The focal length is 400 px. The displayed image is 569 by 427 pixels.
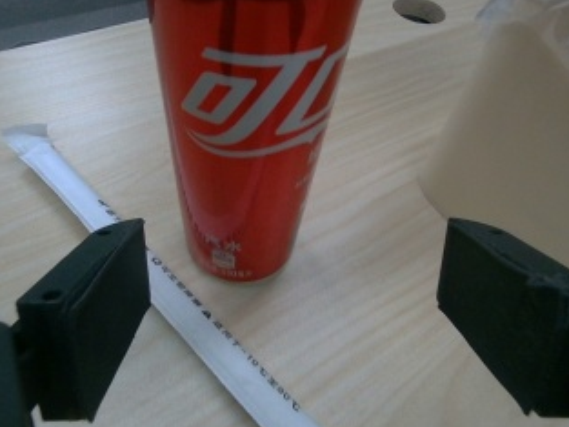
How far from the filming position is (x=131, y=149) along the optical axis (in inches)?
9.17

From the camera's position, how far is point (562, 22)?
5.35 inches

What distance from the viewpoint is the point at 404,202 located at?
0.768 feet

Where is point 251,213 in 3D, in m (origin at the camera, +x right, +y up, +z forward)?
(-0.012, 0.000, 0.147)

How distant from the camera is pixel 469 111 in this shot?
18.9 centimetres

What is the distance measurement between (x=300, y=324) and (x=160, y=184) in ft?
0.36

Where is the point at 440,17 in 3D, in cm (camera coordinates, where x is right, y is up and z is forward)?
(14.7, 18.5, 37.8)

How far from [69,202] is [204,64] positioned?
0.448ft

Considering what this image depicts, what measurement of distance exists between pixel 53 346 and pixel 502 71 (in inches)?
7.18

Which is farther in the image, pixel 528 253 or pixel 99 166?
pixel 99 166

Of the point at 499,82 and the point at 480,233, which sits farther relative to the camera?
the point at 499,82

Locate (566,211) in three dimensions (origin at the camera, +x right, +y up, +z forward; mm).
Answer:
(116, 1, 167)

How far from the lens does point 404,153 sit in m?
0.26

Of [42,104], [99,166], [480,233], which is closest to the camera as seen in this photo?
[480,233]

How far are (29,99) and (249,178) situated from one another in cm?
20.4

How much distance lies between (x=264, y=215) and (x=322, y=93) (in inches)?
2.09

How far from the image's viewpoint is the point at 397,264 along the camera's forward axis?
210 millimetres

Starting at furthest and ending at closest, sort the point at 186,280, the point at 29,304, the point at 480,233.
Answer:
the point at 186,280, the point at 480,233, the point at 29,304

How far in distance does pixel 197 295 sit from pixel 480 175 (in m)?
0.15

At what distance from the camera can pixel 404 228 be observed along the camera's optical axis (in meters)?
0.22

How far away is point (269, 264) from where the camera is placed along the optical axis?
18.2 cm

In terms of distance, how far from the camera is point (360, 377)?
0.17 meters

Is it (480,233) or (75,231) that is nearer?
(480,233)
